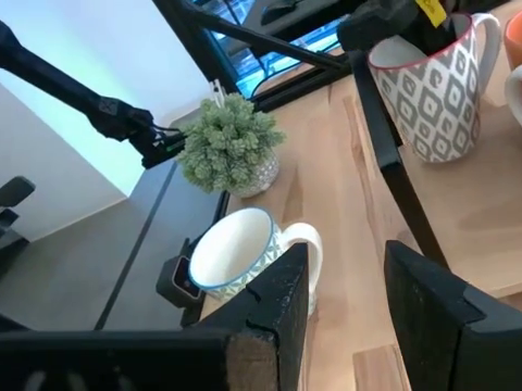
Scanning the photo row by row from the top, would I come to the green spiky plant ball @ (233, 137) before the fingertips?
yes
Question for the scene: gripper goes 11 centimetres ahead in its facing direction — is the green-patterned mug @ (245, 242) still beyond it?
yes
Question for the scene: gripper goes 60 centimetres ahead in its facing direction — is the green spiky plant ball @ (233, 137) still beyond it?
no
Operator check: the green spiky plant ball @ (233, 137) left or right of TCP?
left
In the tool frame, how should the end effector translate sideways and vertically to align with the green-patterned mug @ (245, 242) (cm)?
left: 7.5 centimetres and down: 10.4 centimetres
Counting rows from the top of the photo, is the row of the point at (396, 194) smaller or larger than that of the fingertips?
smaller
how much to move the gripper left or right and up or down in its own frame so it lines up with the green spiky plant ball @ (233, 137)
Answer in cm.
left: 11.3 centimetres and down: 3.3 centimetres
